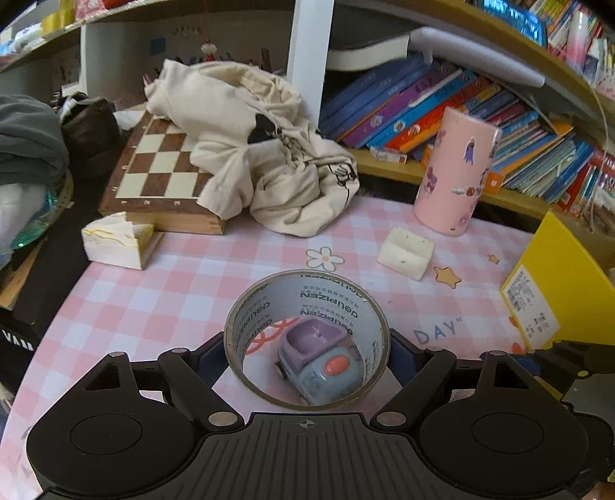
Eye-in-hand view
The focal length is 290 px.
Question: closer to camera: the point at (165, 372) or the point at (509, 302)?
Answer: the point at (165, 372)

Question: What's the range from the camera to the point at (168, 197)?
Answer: around 10.2 inches

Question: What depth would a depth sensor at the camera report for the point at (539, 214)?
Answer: around 16.6 inches

